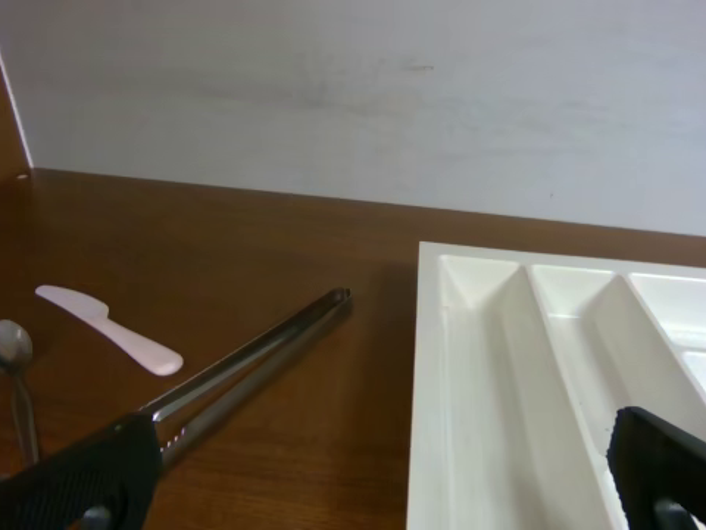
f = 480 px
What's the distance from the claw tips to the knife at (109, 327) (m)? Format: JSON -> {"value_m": 0.354}
